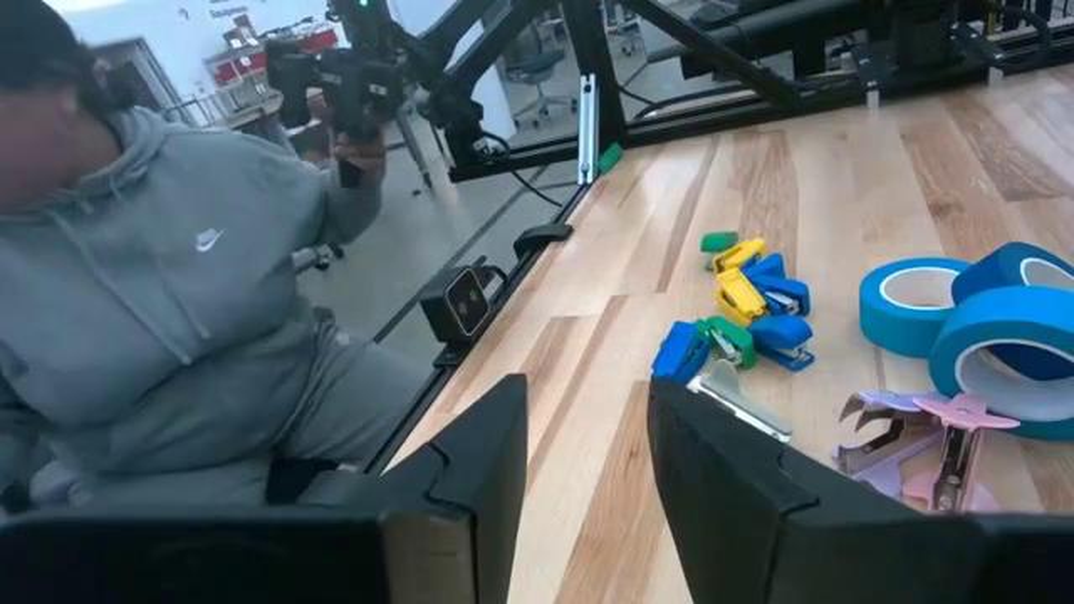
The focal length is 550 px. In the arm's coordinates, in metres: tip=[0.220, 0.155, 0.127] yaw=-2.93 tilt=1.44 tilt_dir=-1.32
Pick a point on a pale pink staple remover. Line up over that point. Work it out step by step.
Pale pink staple remover: pixel (923, 432)
Spot straight below the gripper: below the image
Gap right in the image ≈ 0.120 m
Gap up in the image ≈ 0.095 m
Image right, in the arm's axes = (cos(yaw), sin(yaw)) = (cos(-2.93), sin(-2.93)) = (-0.978, -0.210)
Image up, in the arm's axes = (-sin(yaw), cos(yaw)) = (0.210, -0.978)
Move = gap right * image right + gap up * image up = 0.120 * (-0.978, -0.210) + 0.095 * (0.210, -0.978) = (-0.097, -0.118) m
New position = tip + move = (0.220, 0.155) + (-0.097, -0.118) = (0.123, 0.037) m
Distance to move = sqrt((-0.097)^2 + (-0.118)^2) = 0.153 m
Already lined up (within 0.02 m)? 0.153 >= 0.02, so no
